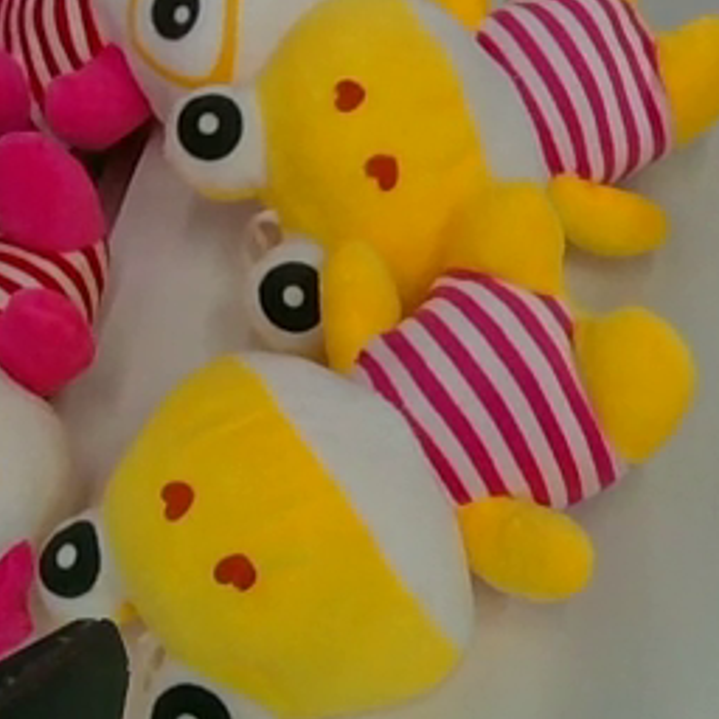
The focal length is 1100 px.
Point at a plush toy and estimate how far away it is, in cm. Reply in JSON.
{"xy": [285, 537], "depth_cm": 29.1}
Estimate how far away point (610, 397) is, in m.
0.33
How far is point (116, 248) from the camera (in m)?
0.44
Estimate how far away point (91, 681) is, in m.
0.14
